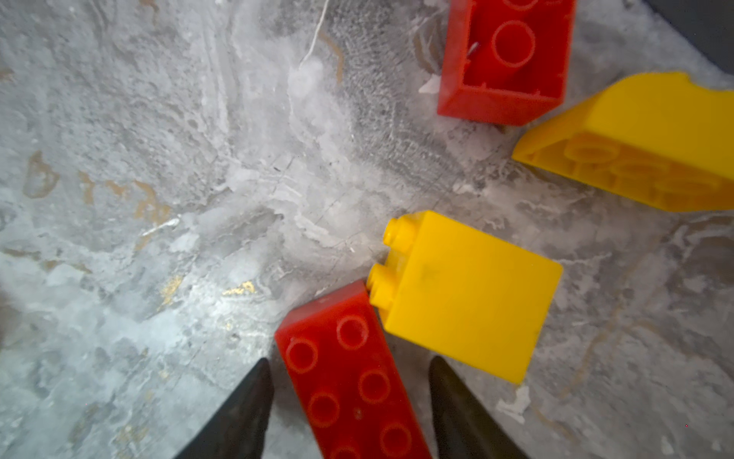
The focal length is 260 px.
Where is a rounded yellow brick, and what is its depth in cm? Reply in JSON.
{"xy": [635, 152], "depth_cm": 7.1}
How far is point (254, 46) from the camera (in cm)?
9.8
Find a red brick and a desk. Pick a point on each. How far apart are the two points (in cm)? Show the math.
Red brick: pixel (348, 389), depth ≈ 8.0 cm
Desk: pixel (159, 159), depth ≈ 9.8 cm
Gap across the image ≈ 10.2 cm
Depth gap = 9.8 − 8.0 = 1.8 cm
Straight-line distance = √(gap across the image² + depth gap²) = √(10.2² + 1.8²) = 10.4 cm
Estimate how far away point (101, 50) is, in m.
0.098
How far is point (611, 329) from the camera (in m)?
0.098
